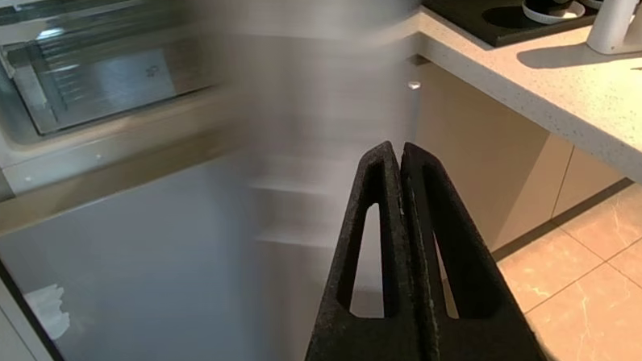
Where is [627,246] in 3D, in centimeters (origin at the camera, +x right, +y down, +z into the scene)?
(95.7, 20.5, 157.5)

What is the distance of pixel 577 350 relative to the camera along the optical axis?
52.02 inches

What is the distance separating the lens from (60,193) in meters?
0.65

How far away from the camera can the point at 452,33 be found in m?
0.82

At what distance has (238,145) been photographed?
2.339 ft

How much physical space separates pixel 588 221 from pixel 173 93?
1.46 m

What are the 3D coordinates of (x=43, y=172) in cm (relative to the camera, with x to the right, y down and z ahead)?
(-33.7, -1.1, 65.7)

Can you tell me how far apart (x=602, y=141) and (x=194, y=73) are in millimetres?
518

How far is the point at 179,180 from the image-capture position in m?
0.68

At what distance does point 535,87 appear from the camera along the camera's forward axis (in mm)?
674

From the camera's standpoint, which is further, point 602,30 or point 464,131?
point 464,131

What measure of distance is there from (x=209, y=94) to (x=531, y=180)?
0.95m

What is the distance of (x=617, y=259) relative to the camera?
1.54m

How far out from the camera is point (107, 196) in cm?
64.2

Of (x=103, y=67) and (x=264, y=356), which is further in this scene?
(x=264, y=356)

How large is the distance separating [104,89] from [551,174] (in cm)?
116.4

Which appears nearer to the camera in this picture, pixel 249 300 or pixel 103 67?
pixel 103 67

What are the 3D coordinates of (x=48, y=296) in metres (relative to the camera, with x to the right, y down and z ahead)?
(-0.339, 0.144, 0.674)

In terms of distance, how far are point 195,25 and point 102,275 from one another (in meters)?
0.35

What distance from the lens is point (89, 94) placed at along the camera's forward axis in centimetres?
64.8

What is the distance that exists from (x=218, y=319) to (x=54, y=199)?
1.104 feet
